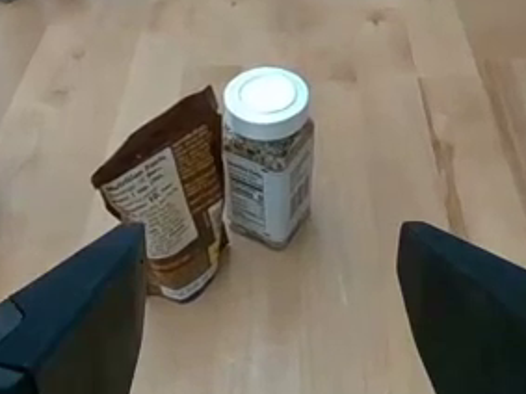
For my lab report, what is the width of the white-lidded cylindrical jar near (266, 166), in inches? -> About 2.0 inches
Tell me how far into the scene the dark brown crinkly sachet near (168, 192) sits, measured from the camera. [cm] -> About 30.6 centimeters
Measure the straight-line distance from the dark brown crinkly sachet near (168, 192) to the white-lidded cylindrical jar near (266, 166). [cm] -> About 5.4 centimeters
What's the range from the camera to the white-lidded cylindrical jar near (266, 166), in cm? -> About 31.9 centimeters
